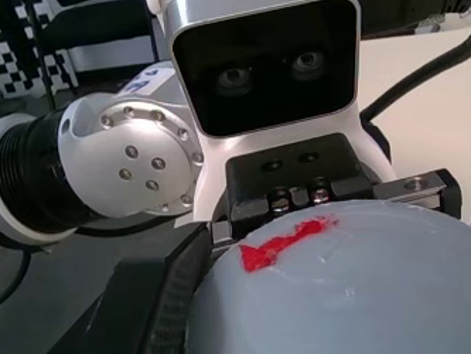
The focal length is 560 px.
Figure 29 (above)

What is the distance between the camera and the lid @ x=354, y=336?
approx. 6.9 centimetres

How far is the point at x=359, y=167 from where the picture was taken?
approx. 14.0 centimetres

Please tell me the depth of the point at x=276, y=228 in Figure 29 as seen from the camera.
approx. 9.0 centimetres

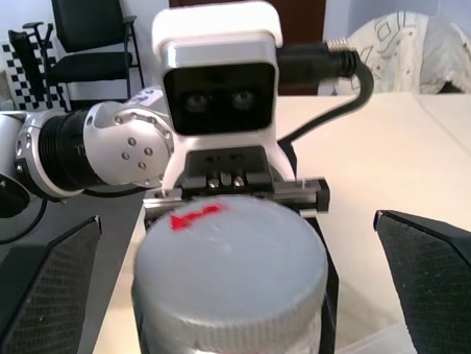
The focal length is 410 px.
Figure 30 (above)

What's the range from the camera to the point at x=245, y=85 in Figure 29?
approx. 14.0 centimetres

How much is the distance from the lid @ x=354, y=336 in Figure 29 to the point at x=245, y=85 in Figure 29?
approx. 8.4 centimetres

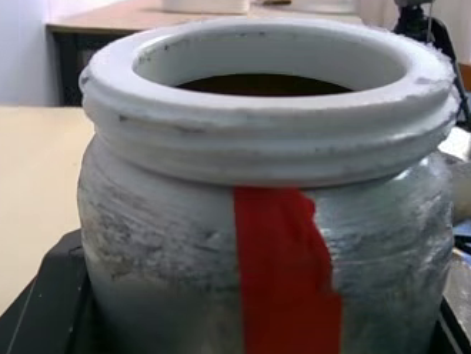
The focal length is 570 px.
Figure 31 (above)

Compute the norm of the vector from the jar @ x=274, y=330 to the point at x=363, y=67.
approx. 3.5 centimetres

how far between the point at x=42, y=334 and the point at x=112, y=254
approx. 1.3 centimetres

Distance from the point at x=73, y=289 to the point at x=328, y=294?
approx. 3.2 centimetres

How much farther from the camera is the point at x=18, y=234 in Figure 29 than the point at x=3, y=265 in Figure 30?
21.0 centimetres

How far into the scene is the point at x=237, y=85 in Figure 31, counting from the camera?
approx. 7.8 centimetres

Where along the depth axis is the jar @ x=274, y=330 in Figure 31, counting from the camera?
approx. 5.9 centimetres

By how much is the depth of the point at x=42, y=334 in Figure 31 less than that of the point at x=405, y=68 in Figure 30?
106.1 centimetres

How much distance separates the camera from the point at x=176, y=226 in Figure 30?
approx. 10.9 centimetres

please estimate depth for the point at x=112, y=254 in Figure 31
approx. 6.2 centimetres

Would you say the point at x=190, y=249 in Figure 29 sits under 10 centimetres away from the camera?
yes

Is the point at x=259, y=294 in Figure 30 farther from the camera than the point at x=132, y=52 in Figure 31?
yes

